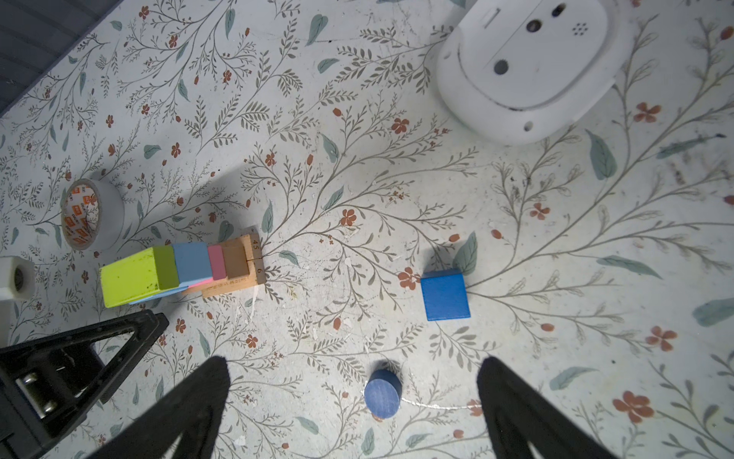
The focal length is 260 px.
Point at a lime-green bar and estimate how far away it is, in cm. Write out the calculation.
Location: (138, 276)
Endpoints: (131, 255), (145, 297)
Apparent span = sqrt((145 - 131)^2 + (297 - 255)^2) = 44 px
Physical span: about 3.1 cm
Depth = focal length * physical span / apparent span = 260 * 3.1 / 44 = 18.3 cm
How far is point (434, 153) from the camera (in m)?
0.219
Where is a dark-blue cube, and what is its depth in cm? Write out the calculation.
Location: (442, 284)
Endpoints: (423, 299), (465, 291)
Apparent span = sqrt((465 - 423)^2 + (299 - 291)^2) = 43 px
Physical span: about 3.0 cm
Depth = focal length * physical span / apparent span = 260 * 3.0 / 43 = 18.1 cm
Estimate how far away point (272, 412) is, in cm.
26.3
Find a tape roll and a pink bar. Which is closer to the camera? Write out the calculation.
Tape roll: at (88, 215), depth: about 37.6 cm
Pink bar: at (215, 249), depth: about 22.9 cm
Compare the depths: 22.9 < 37.6
Closer: pink bar
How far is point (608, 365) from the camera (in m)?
0.176
